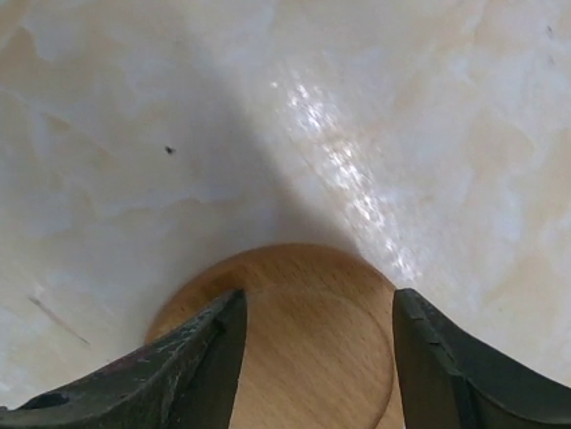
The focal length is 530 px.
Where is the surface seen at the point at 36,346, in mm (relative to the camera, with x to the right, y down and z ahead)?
(-69, 37, 151)

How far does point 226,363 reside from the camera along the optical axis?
0.421 ft

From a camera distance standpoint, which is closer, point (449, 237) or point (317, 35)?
point (317, 35)

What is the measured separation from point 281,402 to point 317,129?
0.277 ft

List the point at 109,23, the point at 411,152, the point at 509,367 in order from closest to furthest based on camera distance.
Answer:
1. the point at 509,367
2. the point at 109,23
3. the point at 411,152

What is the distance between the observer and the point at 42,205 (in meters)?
0.14

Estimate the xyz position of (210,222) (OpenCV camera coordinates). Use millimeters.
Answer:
(-21, 2, 151)

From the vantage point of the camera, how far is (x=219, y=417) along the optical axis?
0.12 meters

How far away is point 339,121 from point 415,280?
58mm

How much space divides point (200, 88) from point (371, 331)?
0.09 metres

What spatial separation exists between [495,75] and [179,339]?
11.9 cm

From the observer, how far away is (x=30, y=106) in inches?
5.34

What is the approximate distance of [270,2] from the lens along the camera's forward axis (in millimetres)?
139

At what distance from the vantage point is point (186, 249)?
15.2 cm

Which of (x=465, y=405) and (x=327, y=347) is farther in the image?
(x=327, y=347)

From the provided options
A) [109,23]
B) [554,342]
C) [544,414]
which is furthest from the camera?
[554,342]

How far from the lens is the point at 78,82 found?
0.14m

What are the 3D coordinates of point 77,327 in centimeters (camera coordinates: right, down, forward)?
(-5.8, 3.2, 15.2)

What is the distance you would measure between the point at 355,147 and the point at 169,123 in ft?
0.17

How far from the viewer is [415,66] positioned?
5.93 inches

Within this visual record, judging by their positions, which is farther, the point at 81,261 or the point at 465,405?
the point at 81,261

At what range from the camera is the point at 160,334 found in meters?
0.15

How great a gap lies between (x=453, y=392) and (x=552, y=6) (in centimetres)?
13.0
